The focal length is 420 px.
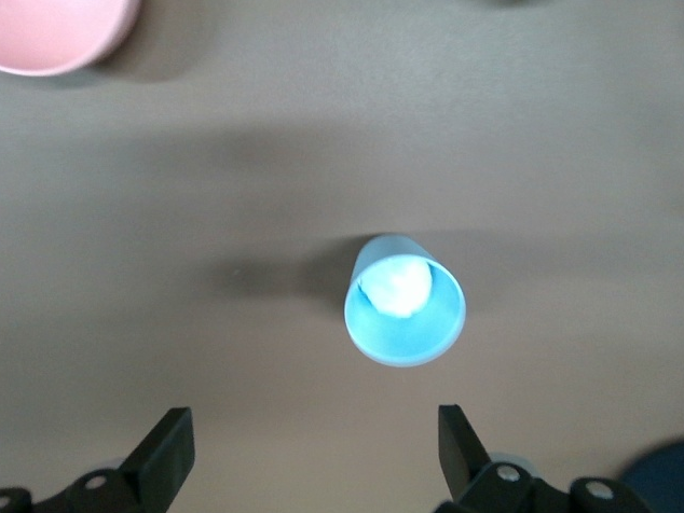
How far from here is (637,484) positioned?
390mm

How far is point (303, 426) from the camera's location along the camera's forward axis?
0.395 metres

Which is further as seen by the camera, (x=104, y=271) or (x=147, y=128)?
(x=104, y=271)

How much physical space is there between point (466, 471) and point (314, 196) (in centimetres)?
24.0

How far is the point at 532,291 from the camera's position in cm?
34.6

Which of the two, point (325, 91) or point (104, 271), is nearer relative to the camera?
point (325, 91)

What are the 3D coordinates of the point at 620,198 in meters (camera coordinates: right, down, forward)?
(0.216, -0.045, 0.318)

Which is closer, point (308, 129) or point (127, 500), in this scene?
point (127, 500)

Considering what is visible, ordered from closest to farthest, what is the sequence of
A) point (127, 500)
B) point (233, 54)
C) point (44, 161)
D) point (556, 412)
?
point (127, 500) → point (233, 54) → point (44, 161) → point (556, 412)

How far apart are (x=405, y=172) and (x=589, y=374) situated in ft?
0.826

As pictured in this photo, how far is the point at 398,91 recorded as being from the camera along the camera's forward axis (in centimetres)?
29.5

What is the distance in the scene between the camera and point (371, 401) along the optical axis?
1.262ft

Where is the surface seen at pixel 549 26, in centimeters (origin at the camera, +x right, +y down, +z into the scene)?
(14.0, -15.6, 28.0)

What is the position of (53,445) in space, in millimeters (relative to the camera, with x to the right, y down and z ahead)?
(-283, 186, 407)

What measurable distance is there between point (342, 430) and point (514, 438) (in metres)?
0.166

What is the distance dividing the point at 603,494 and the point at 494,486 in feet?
0.076

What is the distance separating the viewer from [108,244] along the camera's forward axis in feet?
1.105

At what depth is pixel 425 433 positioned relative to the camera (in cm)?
39.7

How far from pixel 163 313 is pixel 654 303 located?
41.8 cm

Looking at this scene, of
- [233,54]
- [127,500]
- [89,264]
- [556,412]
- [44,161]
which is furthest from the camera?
[556,412]

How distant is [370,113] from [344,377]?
226 mm

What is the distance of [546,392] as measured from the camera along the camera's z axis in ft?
1.246

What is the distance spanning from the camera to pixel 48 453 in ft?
1.344
